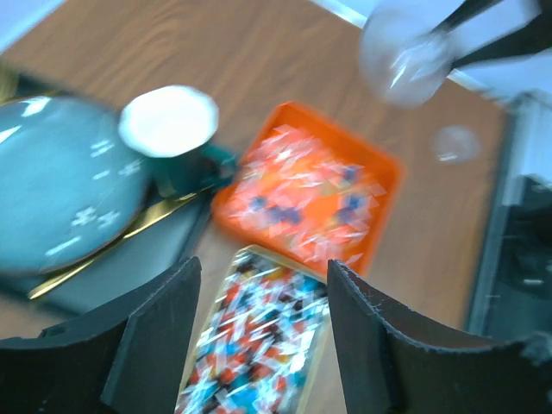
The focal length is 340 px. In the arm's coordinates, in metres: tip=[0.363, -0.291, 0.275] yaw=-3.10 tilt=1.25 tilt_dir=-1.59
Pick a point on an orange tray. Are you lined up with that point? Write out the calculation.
Orange tray: pixel (334, 216)
Spot straight below the gripper: (228, 317)
Error right in the picture ≈ 0.132 m
Error up in the picture ≈ 0.133 m
Picture right, in the arm's axes = (cos(yaw), sin(yaw)) = (cos(-3.10), sin(-3.10)) = (-0.999, -0.042)
Picture up, in the arm's axes = (-sin(yaw), cos(yaw)) = (0.042, -0.999)
Move = error right · picture right + error up · picture up = 0.132 · (-0.999, -0.042) + 0.133 · (0.042, -0.999) = (-0.126, -0.138) m
Goal = tip + move = (0.363, -0.291) + (-0.126, -0.138) = (0.237, -0.429) m
Distance to move = √((-0.126)² + (-0.138)²) = 0.187 m
Lined up (within 0.02 m)? 0.187 ≥ 0.02, so no
